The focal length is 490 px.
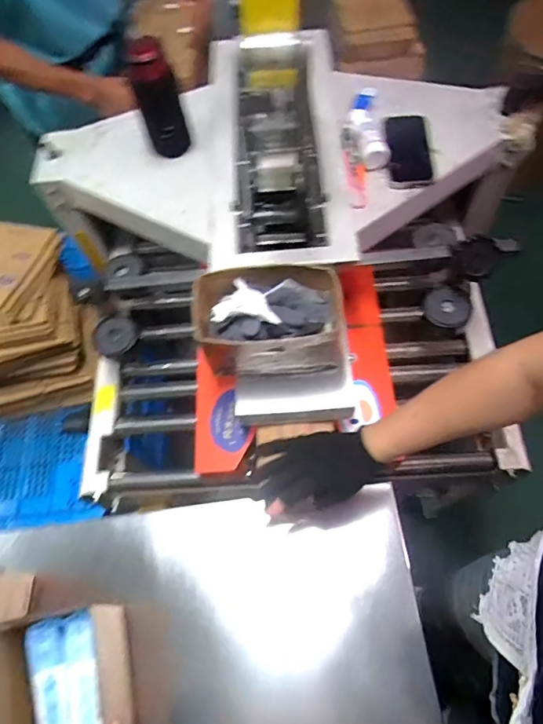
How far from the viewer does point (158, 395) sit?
0.887 m

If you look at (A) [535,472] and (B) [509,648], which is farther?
(A) [535,472]

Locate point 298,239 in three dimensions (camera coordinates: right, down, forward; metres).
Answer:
(0.046, -0.209, 0.833)

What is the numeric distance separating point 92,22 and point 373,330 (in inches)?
44.75

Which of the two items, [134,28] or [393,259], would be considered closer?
[393,259]

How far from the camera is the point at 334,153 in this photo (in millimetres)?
850

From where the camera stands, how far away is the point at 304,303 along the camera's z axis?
73.6 cm

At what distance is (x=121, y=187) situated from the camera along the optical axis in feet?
2.723

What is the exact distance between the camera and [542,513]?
2.781 ft

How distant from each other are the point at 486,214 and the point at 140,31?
121.4 centimetres

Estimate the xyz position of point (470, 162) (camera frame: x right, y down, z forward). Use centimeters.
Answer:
(34.1, -34.2, 83.4)

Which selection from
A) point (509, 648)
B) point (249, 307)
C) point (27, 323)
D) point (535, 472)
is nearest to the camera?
point (509, 648)

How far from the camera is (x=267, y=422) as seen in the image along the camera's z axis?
0.701 meters

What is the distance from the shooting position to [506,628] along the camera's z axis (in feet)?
1.621

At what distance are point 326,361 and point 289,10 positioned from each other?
0.422m

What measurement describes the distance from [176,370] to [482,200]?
686mm

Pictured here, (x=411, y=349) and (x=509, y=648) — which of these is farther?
(x=411, y=349)

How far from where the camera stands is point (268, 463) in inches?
26.40

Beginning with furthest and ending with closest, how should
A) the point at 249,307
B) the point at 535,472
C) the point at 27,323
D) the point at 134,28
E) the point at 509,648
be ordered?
1. the point at 134,28
2. the point at 27,323
3. the point at 535,472
4. the point at 249,307
5. the point at 509,648

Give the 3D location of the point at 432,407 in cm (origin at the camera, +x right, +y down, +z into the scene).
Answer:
(17.4, 4.9, 52.6)

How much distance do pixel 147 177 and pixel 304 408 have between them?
487 millimetres

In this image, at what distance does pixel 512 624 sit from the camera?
19.23 inches
